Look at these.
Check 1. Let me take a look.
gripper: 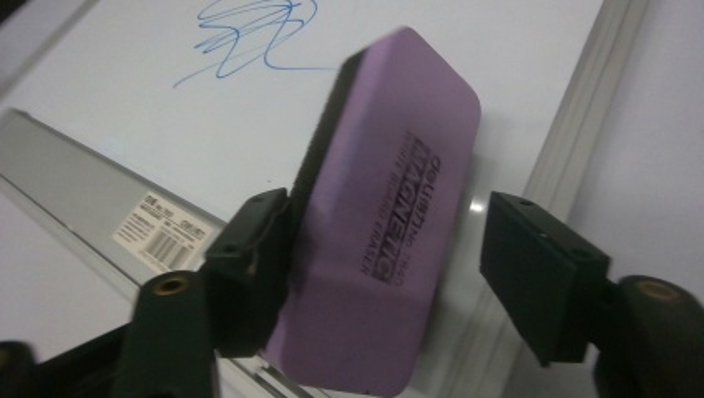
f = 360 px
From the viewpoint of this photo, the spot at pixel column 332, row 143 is 9.5 centimetres away.
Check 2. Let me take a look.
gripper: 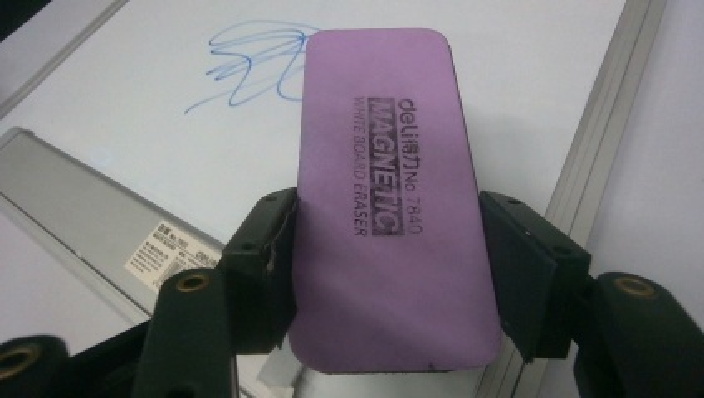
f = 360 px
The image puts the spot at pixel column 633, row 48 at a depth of 18.0 centimetres.
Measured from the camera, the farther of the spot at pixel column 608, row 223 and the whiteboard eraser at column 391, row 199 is the spot at pixel column 608, row 223.
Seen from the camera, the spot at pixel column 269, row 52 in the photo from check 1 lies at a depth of 23.2 centimetres.
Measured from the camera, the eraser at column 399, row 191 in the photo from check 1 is 10.0 centimetres away.
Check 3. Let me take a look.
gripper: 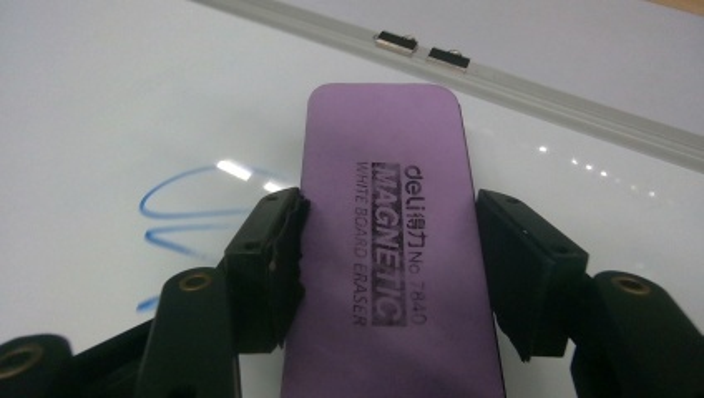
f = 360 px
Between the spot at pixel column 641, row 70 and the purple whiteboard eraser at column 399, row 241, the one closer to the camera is the purple whiteboard eraser at column 399, row 241.
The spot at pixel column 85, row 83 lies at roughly 16.0 centimetres from the camera.
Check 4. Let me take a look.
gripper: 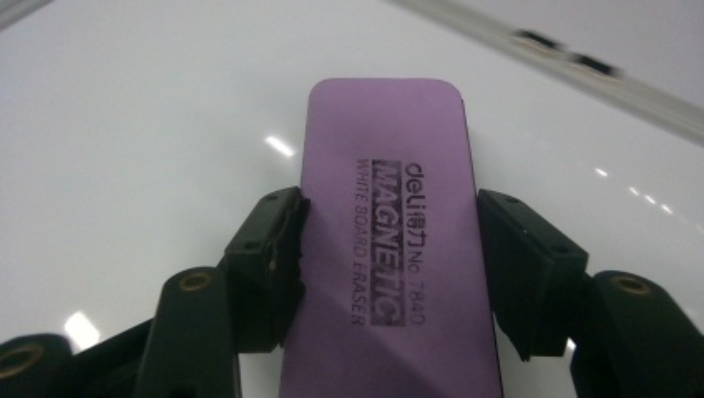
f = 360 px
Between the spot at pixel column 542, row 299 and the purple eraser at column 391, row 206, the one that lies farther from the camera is the purple eraser at column 391, row 206.
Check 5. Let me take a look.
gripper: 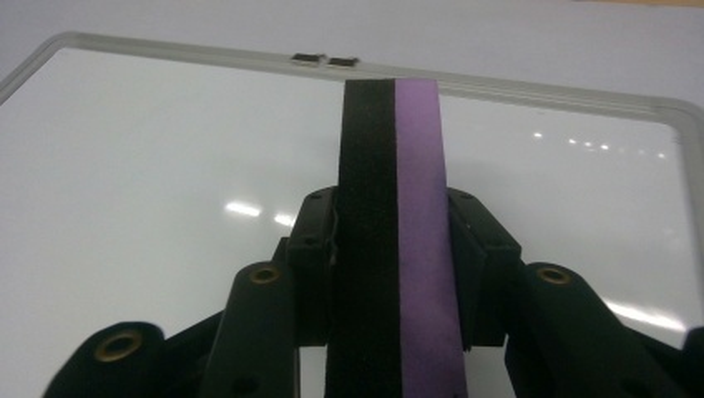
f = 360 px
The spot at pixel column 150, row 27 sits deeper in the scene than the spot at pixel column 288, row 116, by 8.3 centimetres.
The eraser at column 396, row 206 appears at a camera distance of 9.6 centimetres.
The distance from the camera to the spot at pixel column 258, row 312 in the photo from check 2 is 7.2 centimetres.
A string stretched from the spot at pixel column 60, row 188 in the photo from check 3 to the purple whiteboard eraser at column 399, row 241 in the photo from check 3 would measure 13.3 centimetres.
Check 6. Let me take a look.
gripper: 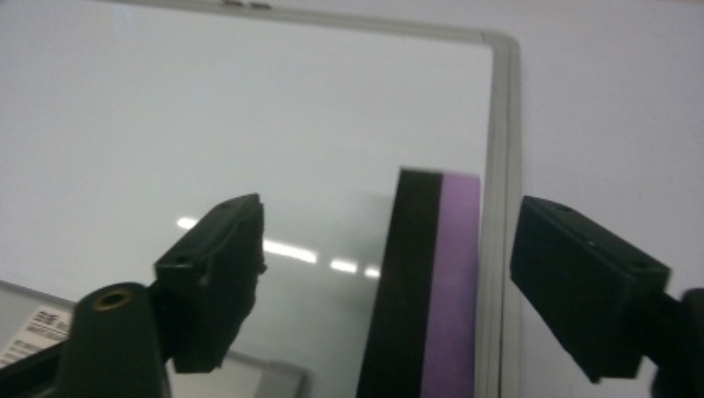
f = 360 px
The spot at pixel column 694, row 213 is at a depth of 18.2 centimetres.
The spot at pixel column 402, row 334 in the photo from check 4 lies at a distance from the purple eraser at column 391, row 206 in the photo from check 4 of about 2.9 centimetres.
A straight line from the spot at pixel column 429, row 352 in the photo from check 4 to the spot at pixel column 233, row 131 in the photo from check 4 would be 11.3 centimetres long.
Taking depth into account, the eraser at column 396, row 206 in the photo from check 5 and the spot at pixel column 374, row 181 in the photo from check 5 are 1.1 centimetres apart.
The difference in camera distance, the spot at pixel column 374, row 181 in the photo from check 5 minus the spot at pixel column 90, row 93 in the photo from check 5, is -14.9 centimetres.
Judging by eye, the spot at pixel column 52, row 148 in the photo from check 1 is 25.3 centimetres from the camera.
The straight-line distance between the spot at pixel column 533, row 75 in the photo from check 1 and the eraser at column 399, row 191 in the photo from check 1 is 11.3 centimetres.
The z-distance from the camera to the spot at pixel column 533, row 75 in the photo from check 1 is 16.7 centimetres.
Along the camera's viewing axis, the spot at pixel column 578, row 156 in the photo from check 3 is 14.3 centimetres out.
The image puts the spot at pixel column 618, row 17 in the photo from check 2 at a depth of 19.2 centimetres.
